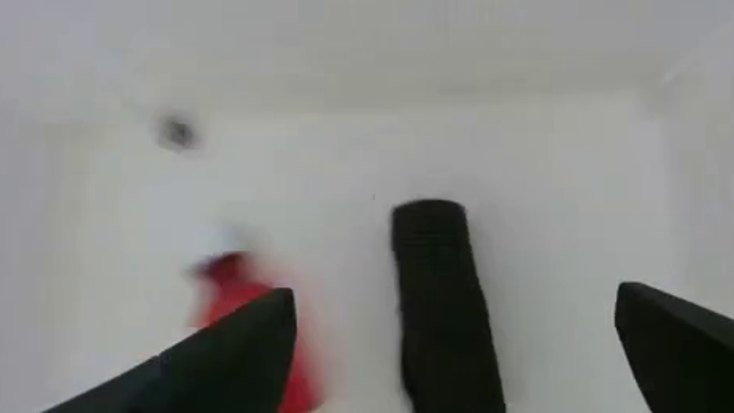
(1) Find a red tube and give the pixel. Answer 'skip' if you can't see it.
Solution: (231,293)
